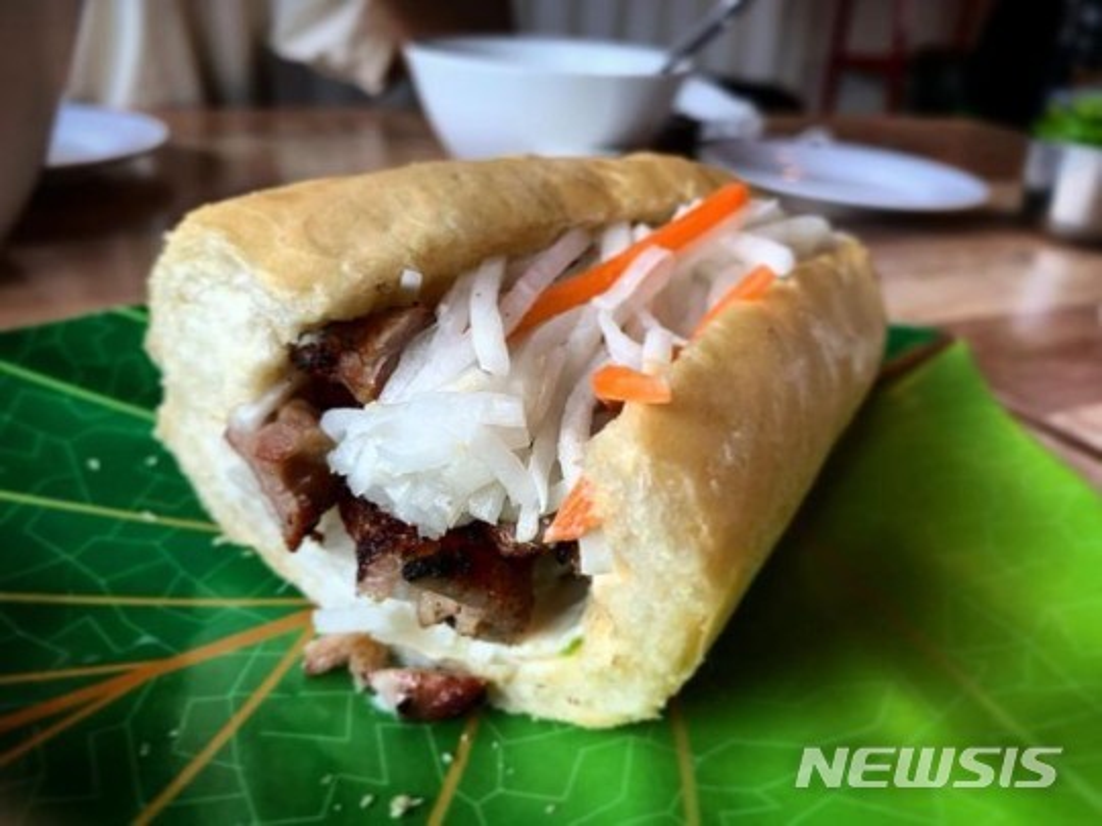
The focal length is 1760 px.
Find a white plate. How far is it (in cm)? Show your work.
Position in the image: (849, 174)
Opposite edges: (700, 153), (986, 194)
Span in the image = √((986 - 700)² + (194 - 153)²) = 289 px
Actual span ≈ 20.0 cm
Distance = focal length · actual span / span in the image = 1760 · 20.0 / 289 = 121.8 cm
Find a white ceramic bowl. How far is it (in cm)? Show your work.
Position in the image: (541, 94)
Opposite edges: (417, 88), (672, 100)
Span in the image = √((672 - 417)² + (100 - 88)²) = 255 px
Actual span ≈ 15.4 cm
Distance = focal length · actual span / span in the image = 1760 · 15.4 / 255 = 106.3 cm
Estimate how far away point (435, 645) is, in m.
0.665
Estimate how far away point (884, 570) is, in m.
0.716
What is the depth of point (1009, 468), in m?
0.787
